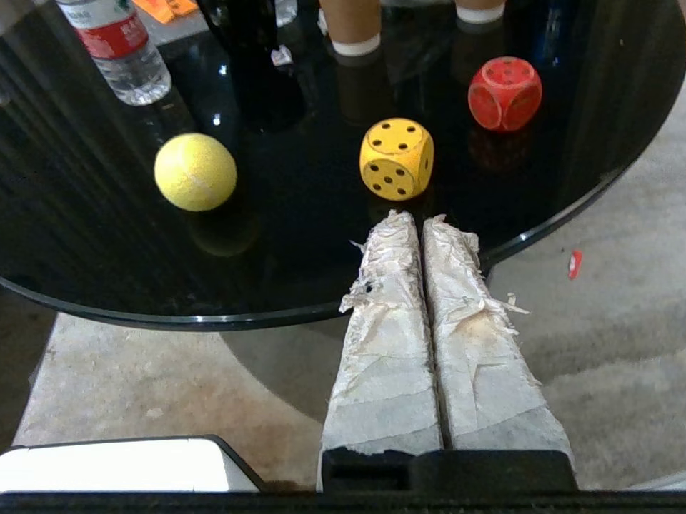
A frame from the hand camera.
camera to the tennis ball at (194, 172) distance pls 36.9 centimetres, roughly.
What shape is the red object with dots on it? It is a cube with rounded corners.
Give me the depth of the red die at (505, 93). It's 37.9 centimetres away.
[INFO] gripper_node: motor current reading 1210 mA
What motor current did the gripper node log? The gripper node logged a motor current of 1210 mA.
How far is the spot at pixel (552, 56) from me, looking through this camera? Around 47.1 centimetres.
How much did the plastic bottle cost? Can't tell from the photo.
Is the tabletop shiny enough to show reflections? Yes, it is.
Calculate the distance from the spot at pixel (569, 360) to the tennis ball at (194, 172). Close to 61.1 centimetres.
